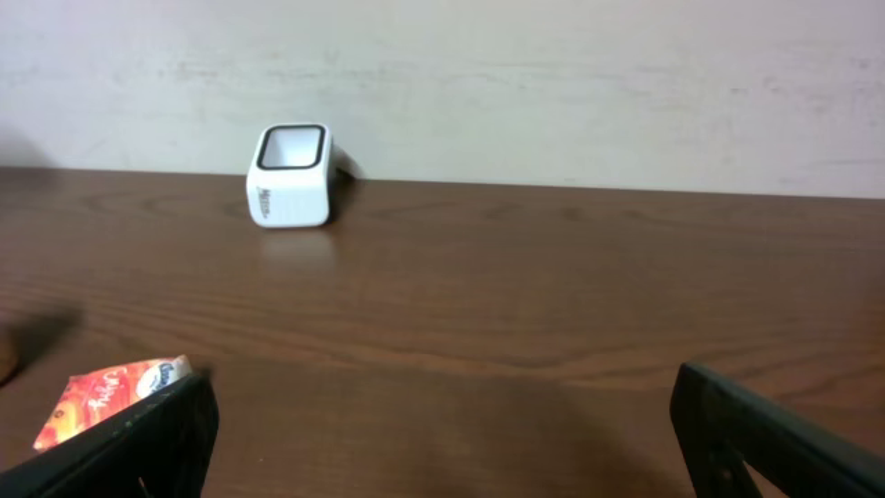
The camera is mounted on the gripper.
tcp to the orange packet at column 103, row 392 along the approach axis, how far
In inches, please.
5.4
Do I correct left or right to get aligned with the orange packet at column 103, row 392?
left
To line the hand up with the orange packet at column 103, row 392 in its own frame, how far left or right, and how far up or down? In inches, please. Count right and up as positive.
[-8.1, -4.8]
